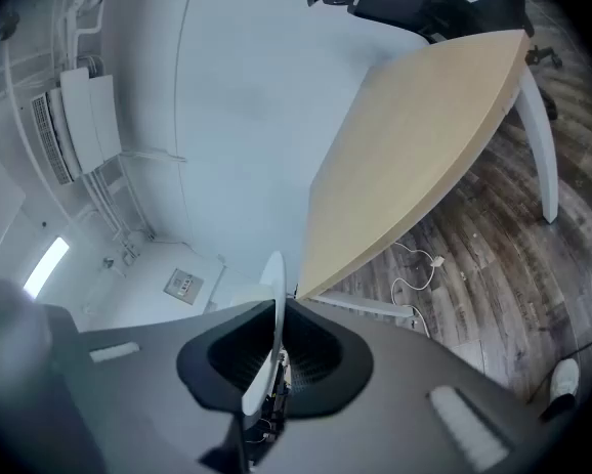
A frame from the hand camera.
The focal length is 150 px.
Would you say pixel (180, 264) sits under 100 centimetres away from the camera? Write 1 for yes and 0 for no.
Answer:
0
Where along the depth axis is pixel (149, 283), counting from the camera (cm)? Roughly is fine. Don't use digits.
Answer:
one hundred ninety-four centimetres
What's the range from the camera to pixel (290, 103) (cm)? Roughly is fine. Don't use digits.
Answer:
eighty-five centimetres
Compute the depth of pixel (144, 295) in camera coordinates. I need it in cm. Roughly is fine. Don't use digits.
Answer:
one hundred eighty-three centimetres
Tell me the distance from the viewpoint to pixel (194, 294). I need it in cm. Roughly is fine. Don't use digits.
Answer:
two hundred twenty-two centimetres
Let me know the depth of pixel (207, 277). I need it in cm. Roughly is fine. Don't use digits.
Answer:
two hundred forty-five centimetres
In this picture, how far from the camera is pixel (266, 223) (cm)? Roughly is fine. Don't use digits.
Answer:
one hundred seventy-seven centimetres
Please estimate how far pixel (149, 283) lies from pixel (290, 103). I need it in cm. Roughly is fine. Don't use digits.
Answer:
three hundred nineteen centimetres
